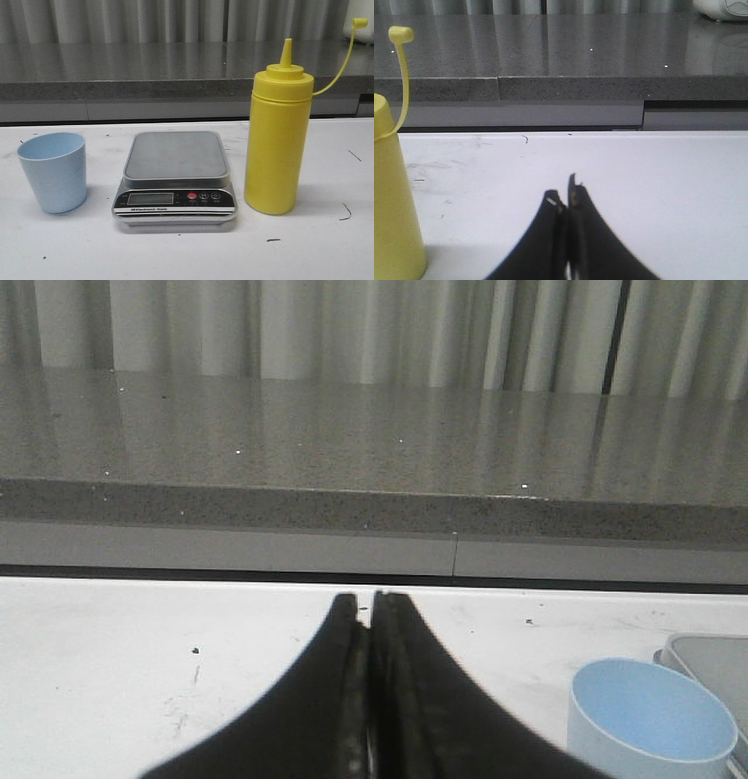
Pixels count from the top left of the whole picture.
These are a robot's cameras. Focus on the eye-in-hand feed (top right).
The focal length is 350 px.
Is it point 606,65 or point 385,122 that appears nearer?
point 385,122

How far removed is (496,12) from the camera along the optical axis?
3.512 ft

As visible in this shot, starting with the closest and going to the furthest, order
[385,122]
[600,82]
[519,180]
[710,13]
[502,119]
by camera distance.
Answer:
[385,122] < [519,180] < [600,82] < [502,119] < [710,13]

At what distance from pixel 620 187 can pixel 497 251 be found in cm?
16.7

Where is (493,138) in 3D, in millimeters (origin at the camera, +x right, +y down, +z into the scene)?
(-106, -2, 548)

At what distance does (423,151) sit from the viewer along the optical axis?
1.694ft

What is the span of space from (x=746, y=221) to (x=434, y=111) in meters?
0.46

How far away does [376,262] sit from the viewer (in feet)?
0.92

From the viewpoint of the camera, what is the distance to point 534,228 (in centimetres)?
8.8

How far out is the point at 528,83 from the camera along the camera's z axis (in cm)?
52.3

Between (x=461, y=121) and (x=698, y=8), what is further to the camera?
(x=698, y=8)

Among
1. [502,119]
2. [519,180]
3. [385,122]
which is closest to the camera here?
[385,122]

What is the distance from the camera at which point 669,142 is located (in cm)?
52.9

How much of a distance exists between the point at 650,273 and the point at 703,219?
1.140ft

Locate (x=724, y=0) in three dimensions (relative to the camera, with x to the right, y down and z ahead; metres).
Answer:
(0.391, -0.335, 0.824)

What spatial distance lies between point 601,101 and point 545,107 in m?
0.09

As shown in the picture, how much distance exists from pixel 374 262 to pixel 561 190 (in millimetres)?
213

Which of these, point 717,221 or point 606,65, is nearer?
point 717,221

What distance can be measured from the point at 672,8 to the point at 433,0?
73.4 cm

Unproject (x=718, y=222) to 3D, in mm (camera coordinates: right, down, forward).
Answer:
(168, 87, 379)

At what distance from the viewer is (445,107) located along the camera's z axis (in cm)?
55.4

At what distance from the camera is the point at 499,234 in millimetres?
368

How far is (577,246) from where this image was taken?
0.08 meters
